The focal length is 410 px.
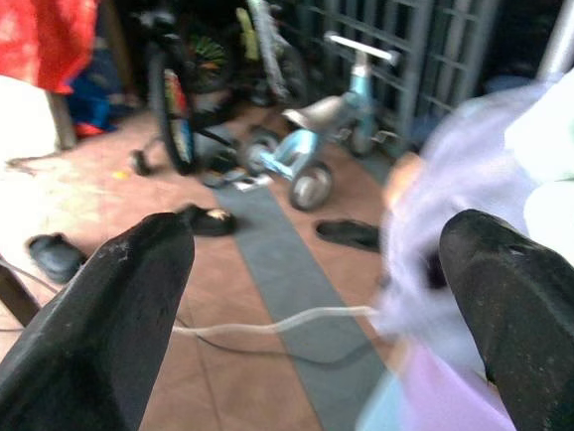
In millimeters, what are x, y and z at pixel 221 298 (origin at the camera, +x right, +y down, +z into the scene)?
(-163, 208, 1017)

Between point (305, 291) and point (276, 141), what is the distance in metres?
0.555

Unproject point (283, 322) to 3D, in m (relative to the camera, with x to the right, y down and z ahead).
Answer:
(-0.008, 0.253, 0.955)

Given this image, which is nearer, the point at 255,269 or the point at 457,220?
the point at 457,220

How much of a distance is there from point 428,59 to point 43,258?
3.982ft

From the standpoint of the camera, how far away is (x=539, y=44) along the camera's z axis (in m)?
1.035

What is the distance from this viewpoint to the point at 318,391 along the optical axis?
84.6 cm

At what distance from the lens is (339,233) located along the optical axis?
1125mm

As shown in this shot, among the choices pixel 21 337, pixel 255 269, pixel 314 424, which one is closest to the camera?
pixel 21 337

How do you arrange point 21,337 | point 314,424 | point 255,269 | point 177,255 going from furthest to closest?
point 255,269 → point 314,424 → point 177,255 → point 21,337

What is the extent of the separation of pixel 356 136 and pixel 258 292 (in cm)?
65.4

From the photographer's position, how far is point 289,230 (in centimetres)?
117.7

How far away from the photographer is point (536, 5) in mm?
1006

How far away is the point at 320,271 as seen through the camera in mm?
1057

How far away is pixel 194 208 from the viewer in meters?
1.178

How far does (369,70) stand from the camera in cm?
126.2

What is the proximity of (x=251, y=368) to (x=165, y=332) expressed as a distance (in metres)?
0.865

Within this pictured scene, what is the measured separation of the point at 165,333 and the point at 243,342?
2.915 ft

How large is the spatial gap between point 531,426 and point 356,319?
2.999 ft

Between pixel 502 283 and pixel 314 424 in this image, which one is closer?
pixel 502 283

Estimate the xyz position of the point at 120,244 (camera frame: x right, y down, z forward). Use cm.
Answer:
(-3.1, 0.5, 7.6)

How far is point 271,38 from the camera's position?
153.2 centimetres

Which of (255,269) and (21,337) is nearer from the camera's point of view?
(21,337)
